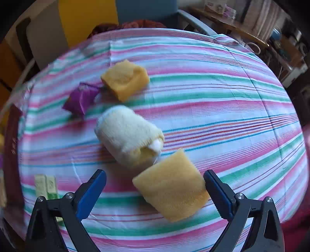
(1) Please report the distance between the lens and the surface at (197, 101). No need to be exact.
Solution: 176mm
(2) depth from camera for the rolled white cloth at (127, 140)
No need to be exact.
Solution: 114mm
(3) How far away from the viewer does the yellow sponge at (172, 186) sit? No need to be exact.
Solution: 103mm
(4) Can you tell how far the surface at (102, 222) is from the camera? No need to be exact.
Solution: 117mm
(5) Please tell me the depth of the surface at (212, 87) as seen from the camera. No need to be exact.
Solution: 189mm
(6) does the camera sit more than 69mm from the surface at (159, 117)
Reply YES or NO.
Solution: YES
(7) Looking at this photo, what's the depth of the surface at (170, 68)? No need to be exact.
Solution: 202mm
